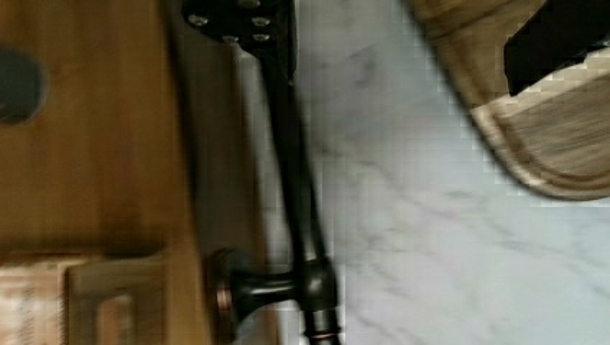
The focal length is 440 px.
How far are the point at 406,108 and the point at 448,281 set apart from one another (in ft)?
0.423

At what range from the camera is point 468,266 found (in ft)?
1.029

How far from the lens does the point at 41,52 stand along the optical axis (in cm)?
24.7

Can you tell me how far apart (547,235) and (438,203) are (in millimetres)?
75

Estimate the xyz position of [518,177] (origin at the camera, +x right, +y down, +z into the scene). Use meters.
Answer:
(0.141, 0.007, 0.303)

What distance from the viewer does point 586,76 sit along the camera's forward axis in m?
0.300

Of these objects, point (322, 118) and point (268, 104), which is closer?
point (268, 104)

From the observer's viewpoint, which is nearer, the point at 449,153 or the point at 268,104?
the point at 268,104

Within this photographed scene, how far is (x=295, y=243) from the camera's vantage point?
0.835 ft

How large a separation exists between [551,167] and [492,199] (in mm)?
43

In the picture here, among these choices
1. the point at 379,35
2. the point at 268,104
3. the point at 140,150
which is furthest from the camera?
the point at 379,35

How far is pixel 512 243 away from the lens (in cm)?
31.0

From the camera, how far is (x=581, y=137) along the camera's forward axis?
297 mm

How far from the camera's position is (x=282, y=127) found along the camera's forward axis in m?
0.262

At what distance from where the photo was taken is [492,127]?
12.02 inches

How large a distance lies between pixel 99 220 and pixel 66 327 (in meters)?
0.080

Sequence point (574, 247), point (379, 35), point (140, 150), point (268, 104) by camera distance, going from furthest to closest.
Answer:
1. point (379, 35)
2. point (574, 247)
3. point (268, 104)
4. point (140, 150)

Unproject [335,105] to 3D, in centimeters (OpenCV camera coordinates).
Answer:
(1.9, -4.8, 34.5)

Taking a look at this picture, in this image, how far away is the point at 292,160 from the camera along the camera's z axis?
0.260 metres

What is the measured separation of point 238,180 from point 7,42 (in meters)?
0.156

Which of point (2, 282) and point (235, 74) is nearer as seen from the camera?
point (2, 282)

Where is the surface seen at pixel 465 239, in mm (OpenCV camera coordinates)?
(109, 51, 316)

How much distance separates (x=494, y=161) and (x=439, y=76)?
0.074 m
